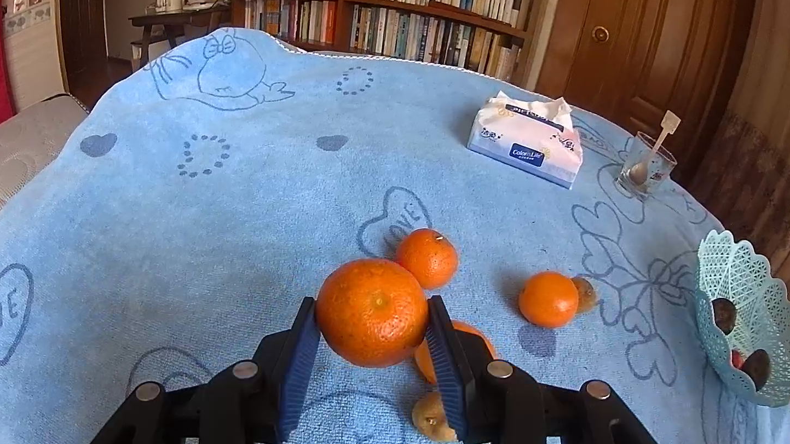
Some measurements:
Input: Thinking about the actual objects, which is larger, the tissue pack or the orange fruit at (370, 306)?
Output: The tissue pack.
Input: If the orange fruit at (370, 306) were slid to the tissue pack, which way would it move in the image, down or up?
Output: Up.
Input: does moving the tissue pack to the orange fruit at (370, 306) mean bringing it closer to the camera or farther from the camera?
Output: Closer.
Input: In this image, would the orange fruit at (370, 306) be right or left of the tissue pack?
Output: Left.
